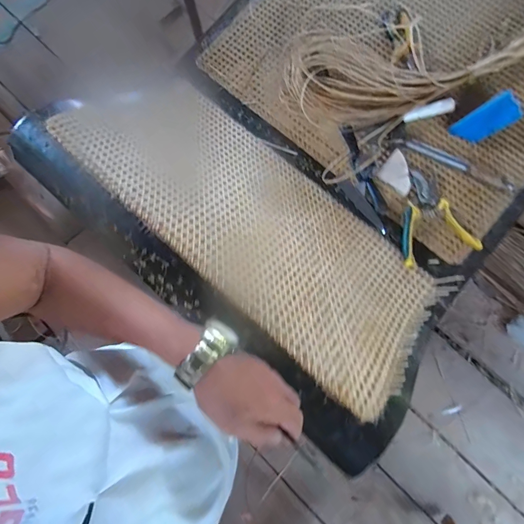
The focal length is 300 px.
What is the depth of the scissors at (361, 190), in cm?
59.2
